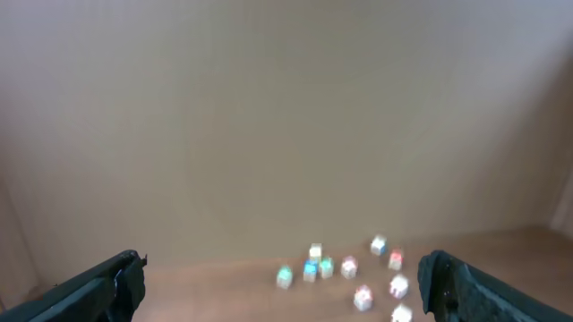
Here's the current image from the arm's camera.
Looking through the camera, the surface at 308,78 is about 26.0 inches away.
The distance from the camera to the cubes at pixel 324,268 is 30.1 inches.
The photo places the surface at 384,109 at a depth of 28.5 inches.
